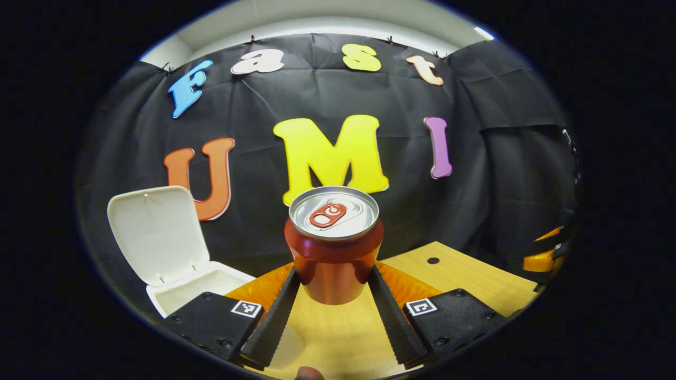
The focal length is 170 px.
need distance the lid near (334,210) to the can near (334,231)
Answer in cm.
Answer: 1.7 cm.
Could you tell me the width of the lid near (334,210)?
(A) 1.8 cm
(B) 8.9 cm
(C) 3.1 cm
(D) 5.2 cm
Answer: D
The lid near (334,210) is how far from the camera?
(A) 7.0 cm
(B) 9.8 cm
Answer: B
